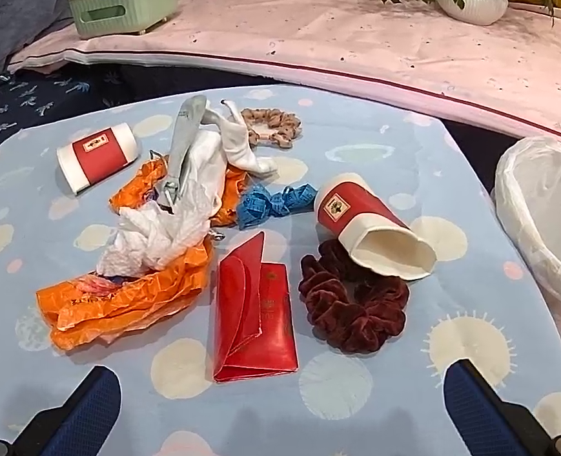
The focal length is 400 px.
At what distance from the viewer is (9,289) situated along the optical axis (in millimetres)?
310

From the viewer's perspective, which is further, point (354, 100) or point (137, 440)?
point (354, 100)

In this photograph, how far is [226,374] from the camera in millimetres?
244

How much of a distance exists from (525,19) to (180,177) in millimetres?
953

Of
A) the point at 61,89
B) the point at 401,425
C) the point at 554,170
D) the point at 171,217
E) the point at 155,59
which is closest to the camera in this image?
the point at 401,425

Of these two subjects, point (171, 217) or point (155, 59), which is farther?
point (155, 59)

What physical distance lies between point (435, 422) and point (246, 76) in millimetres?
510

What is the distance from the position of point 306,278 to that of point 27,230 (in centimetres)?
30.7

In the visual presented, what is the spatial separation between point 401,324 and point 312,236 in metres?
0.110

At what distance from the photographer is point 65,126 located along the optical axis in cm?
53.5

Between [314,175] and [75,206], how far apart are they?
0.251 metres

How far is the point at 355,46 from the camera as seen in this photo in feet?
1.779

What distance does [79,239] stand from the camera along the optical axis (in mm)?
347

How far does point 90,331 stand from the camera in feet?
0.805

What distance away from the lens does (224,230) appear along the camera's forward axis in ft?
1.118

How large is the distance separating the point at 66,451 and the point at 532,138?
47.7 cm

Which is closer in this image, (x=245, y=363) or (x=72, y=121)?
(x=245, y=363)

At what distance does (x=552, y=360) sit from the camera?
228 mm

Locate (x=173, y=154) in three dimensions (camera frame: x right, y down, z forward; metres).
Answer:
(-0.087, -0.061, 0.312)

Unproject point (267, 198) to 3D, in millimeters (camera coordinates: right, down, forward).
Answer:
(-11, -25, 339)

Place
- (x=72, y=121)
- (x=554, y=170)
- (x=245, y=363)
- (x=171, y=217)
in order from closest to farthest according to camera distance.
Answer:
1. (x=245, y=363)
2. (x=171, y=217)
3. (x=554, y=170)
4. (x=72, y=121)

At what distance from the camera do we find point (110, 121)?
20.25 inches

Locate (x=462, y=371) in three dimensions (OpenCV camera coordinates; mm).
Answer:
(51, 40, 98)
